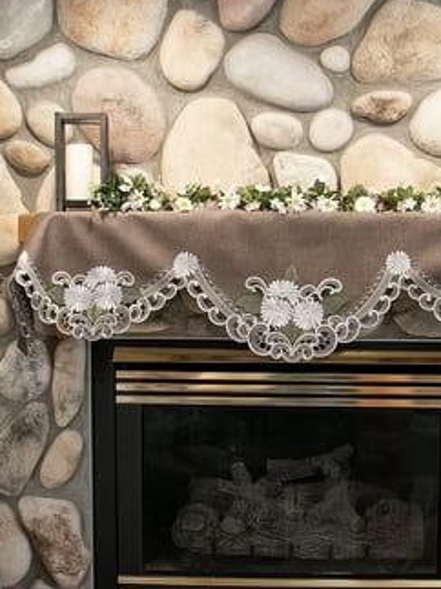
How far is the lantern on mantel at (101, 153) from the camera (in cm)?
242.2
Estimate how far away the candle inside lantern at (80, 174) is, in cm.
242.4
